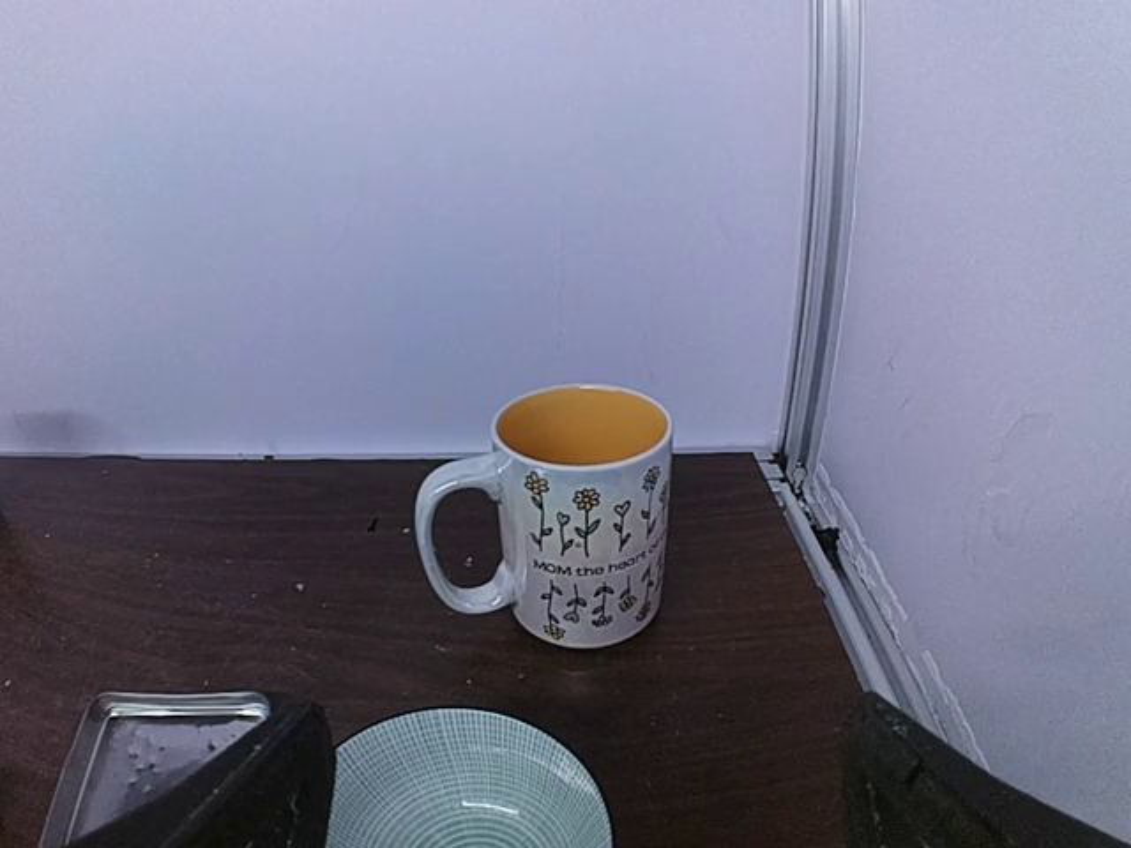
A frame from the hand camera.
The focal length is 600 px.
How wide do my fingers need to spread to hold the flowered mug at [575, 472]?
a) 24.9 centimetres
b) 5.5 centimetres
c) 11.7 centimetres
c
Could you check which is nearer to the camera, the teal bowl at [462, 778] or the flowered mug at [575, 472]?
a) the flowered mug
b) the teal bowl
b
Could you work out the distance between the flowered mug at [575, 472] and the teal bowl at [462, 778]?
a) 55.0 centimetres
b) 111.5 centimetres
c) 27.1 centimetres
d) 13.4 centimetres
d
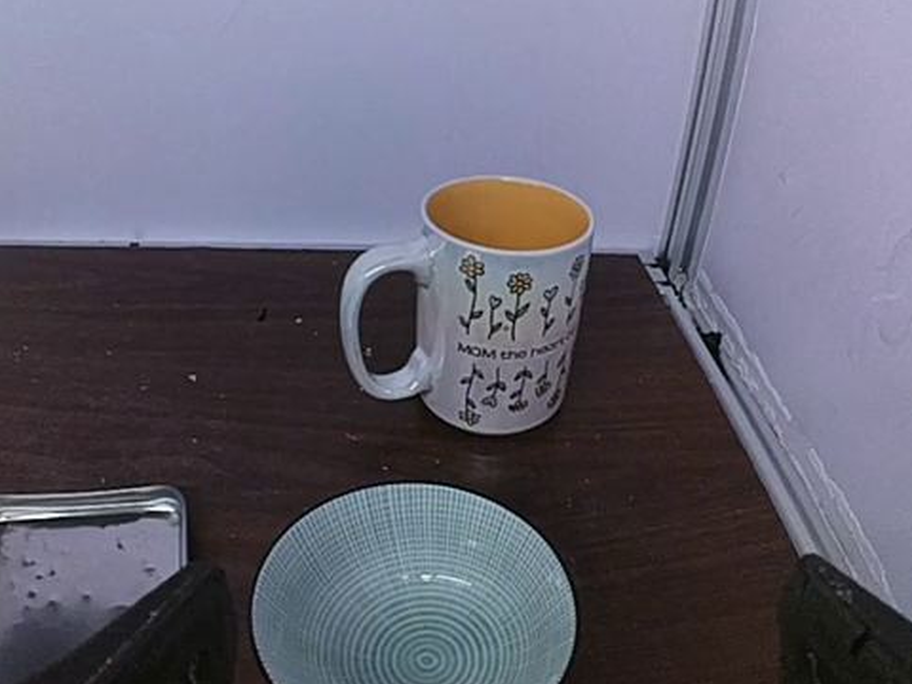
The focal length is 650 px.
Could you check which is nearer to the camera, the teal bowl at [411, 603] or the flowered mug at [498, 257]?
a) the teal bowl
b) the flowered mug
a
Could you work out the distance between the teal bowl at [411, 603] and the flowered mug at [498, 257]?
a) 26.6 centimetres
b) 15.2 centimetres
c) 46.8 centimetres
b
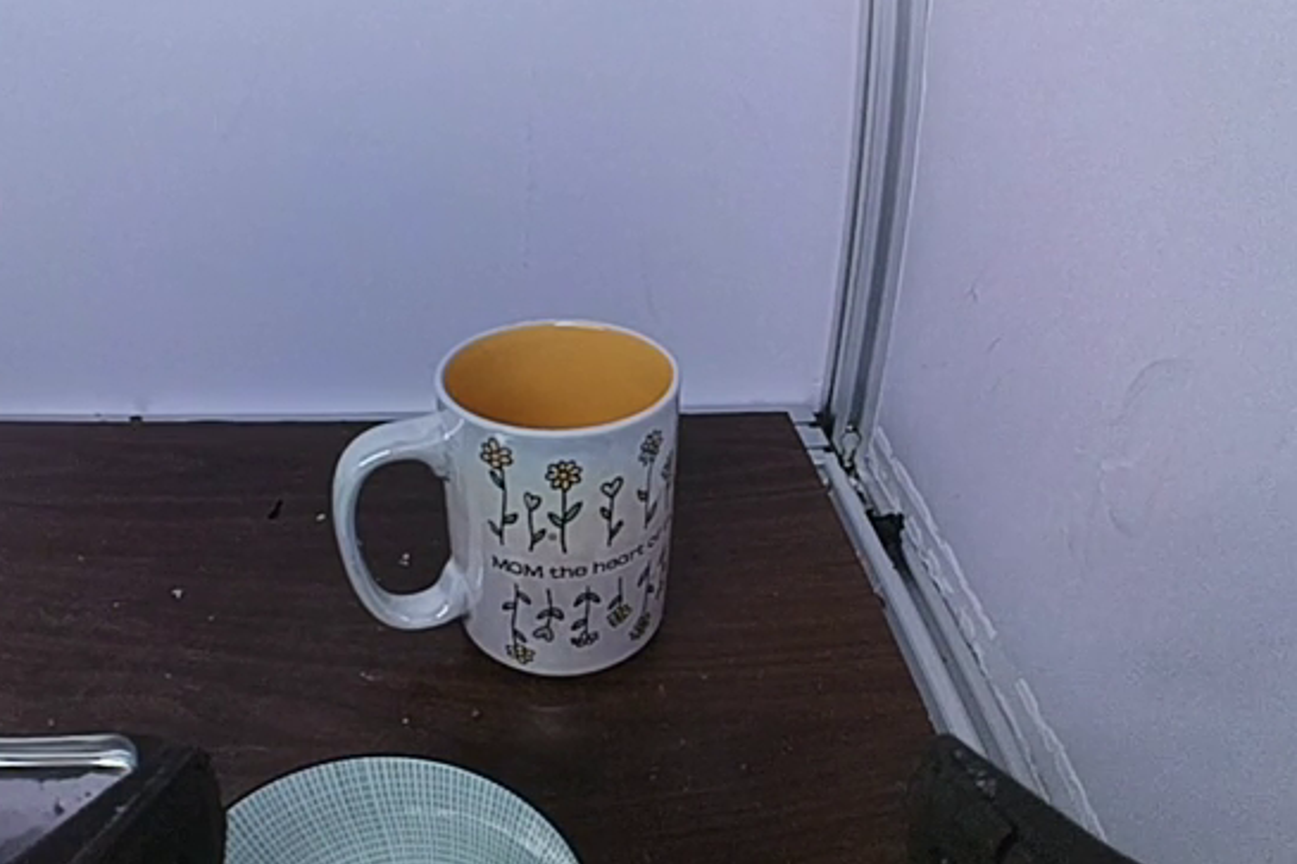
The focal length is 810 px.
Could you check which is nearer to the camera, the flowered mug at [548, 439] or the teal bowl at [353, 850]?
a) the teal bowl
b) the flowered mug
a
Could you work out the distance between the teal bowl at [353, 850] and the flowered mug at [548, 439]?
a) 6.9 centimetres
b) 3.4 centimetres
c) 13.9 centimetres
c
